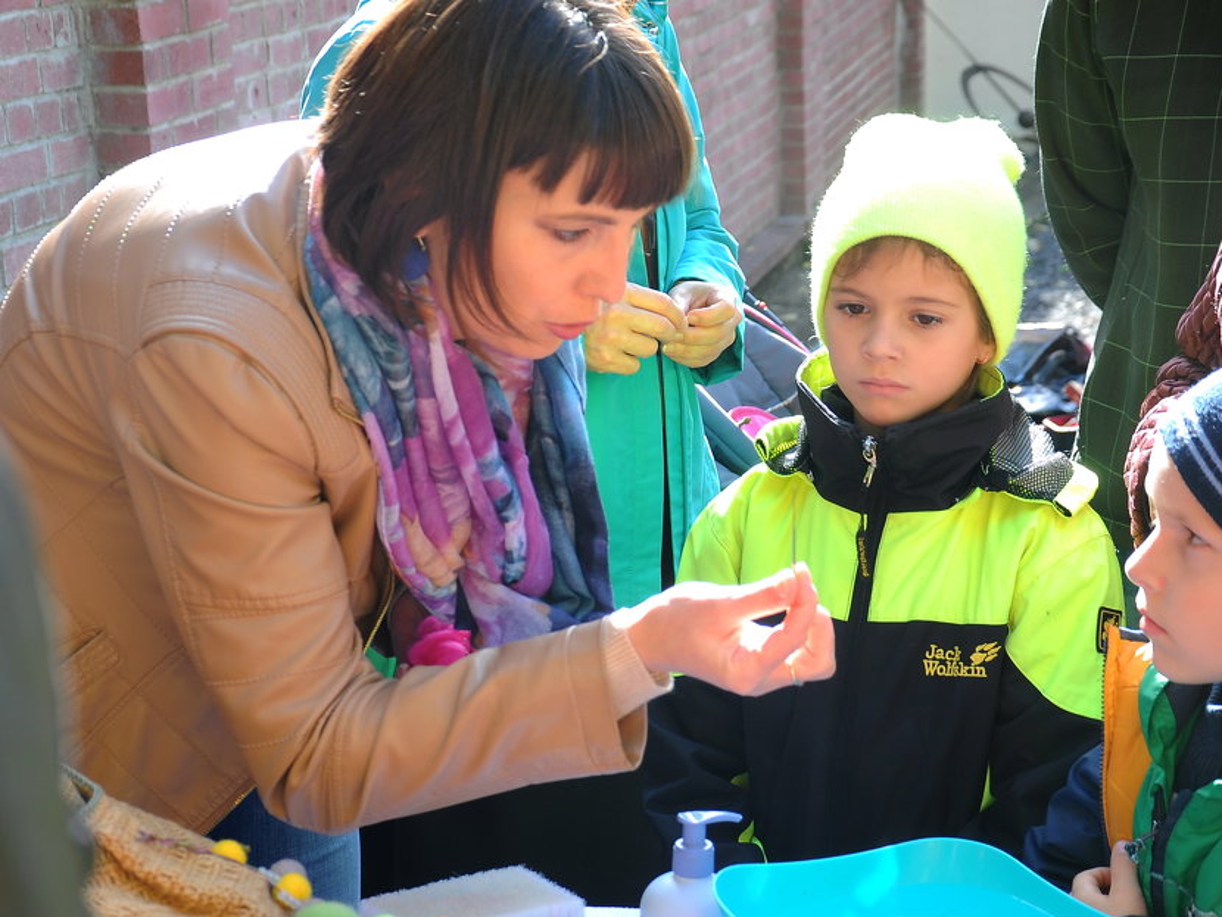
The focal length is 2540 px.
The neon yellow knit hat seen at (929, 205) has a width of 0.20 m.
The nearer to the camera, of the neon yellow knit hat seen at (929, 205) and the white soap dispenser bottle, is the white soap dispenser bottle.
